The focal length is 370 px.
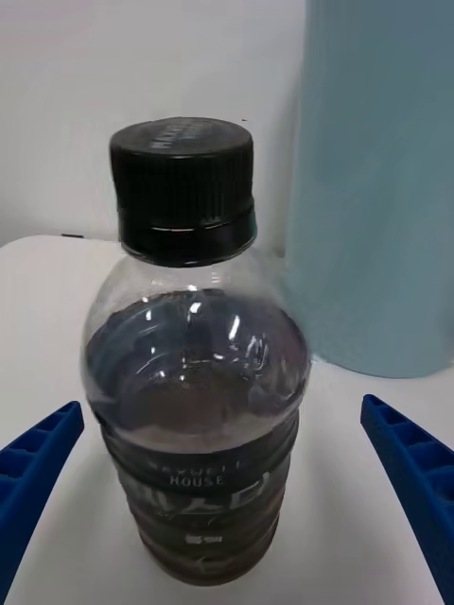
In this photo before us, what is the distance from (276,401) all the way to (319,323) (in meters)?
0.177

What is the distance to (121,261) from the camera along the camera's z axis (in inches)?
14.85

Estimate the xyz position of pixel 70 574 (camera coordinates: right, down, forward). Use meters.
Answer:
(-0.069, 0.120, 0.164)

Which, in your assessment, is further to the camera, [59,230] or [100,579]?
[59,230]

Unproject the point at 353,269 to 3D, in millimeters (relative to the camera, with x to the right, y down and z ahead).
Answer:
(76, -21, 220)

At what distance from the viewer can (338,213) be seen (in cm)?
20.9

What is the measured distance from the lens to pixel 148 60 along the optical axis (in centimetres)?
30.6

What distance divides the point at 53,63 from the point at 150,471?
1.193 ft

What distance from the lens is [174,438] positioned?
0.296 ft

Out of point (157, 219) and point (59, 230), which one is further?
point (59, 230)

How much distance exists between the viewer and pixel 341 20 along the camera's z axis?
0.540ft

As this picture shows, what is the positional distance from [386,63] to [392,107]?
0.057 ft

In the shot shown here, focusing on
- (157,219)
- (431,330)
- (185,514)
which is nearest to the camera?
(157,219)

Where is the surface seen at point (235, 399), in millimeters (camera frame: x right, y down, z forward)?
(2, 23, 89)

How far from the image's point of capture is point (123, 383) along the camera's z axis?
0.092 metres

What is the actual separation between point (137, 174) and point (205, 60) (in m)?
0.285

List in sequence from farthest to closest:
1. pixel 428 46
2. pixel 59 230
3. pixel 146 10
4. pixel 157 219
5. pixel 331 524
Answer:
pixel 59 230 → pixel 146 10 → pixel 331 524 → pixel 428 46 → pixel 157 219

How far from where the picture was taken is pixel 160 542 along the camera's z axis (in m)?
0.139

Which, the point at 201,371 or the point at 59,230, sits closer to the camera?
the point at 201,371

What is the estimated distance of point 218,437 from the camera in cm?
9.0

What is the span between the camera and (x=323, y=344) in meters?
0.270

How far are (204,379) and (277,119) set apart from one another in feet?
0.942

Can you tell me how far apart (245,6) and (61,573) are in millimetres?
368
